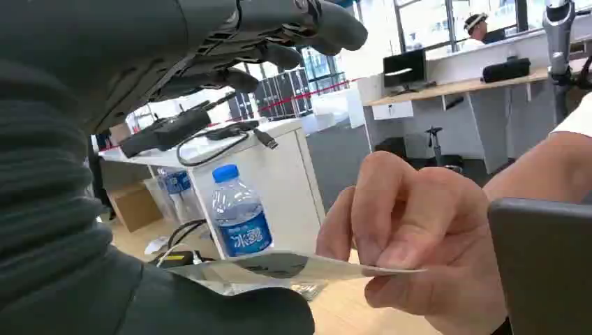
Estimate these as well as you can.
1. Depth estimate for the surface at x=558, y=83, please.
1.466 m.
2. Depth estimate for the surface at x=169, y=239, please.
0.780 m.
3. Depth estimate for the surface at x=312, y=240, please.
0.561 m.
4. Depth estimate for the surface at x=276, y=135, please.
0.488 m.
